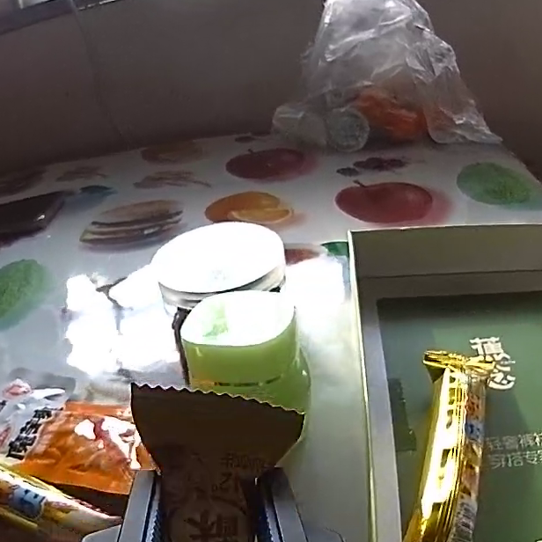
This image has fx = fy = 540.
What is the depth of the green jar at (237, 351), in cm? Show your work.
Actual size ≈ 5.0 cm
Edges: (181, 351), (301, 351)
Size in the image = 301 - 181 = 120 px
Depth = focal length × actual size / size in the image = 540 × 5.0 / 120 = 22.5 cm
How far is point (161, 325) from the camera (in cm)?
34.7
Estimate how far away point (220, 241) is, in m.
0.292
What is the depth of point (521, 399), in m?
0.234
